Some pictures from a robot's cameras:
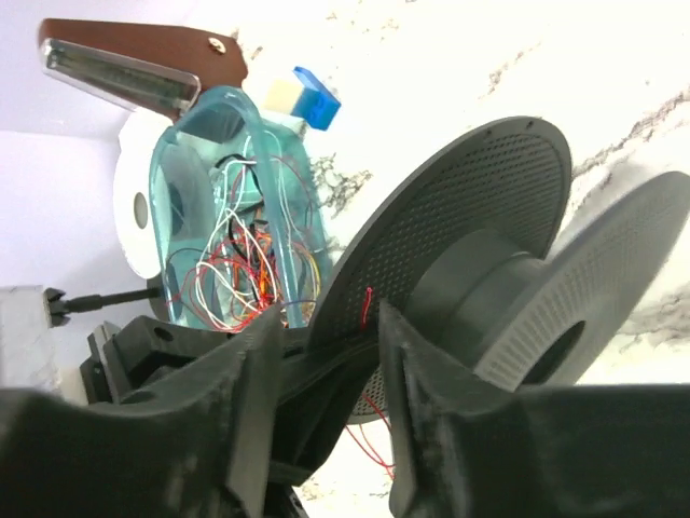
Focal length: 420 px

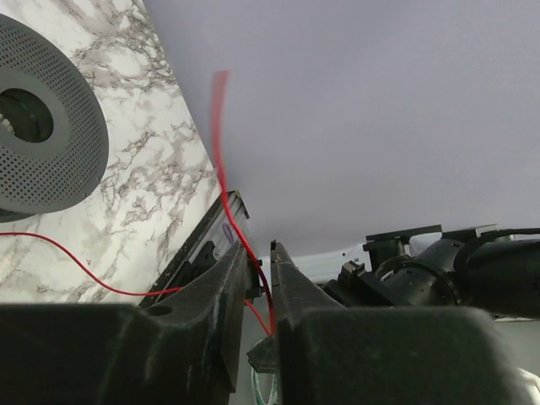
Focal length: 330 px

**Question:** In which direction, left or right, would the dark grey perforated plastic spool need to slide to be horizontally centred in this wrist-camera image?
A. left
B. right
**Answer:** B. right

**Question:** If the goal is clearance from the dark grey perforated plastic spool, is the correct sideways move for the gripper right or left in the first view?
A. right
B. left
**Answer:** B. left

